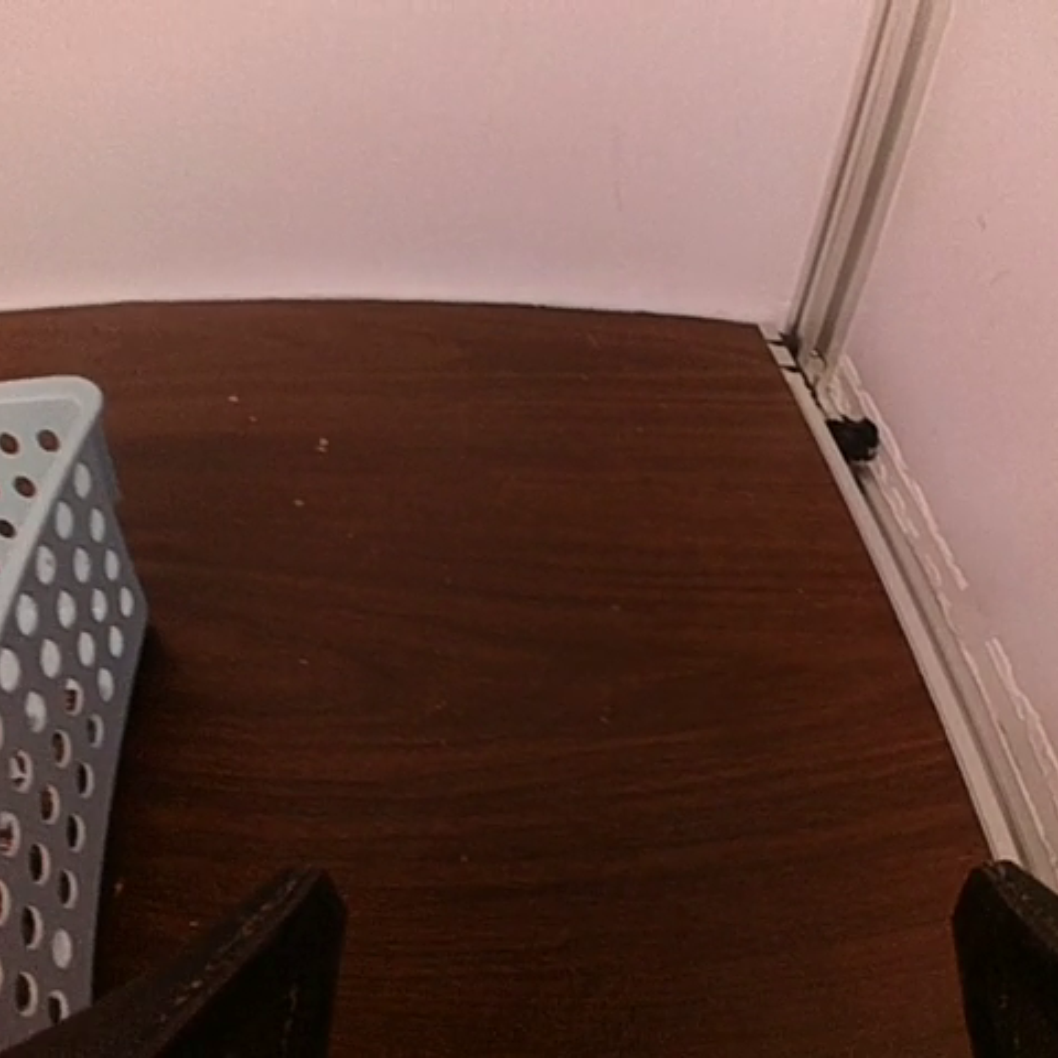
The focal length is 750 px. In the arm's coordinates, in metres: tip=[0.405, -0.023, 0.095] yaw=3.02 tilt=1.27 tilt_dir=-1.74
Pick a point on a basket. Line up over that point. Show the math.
Basket: pixel (34, 600)
Spot straight below the gripper: (598, 1032)
Error right in the picture ≈ -0.138 m
Error up in the picture ≈ 0.054 m
Picture right, in the arm's axes = (cos(yaw), sin(yaw)) = (cos(3.02), sin(3.02)) = (-0.993, 0.121)
Picture up, in the arm's axes = (-sin(yaw), cos(yaw)) = (-0.121, -0.993)
Move = error right · picture right + error up · picture up = -0.138 · (-0.993, 0.121) + 0.054 · (-0.121, -0.993) = (0.131, -0.070) m
Goal = tip + move = (0.405, -0.023) + (0.131, -0.070) = (0.536, -0.093) m
Distance to move = √(0.131² + (-0.070)²) = 0.149 m
Lined up before moving (within 0.02 m)? 0.149 ≥ 0.02, so no
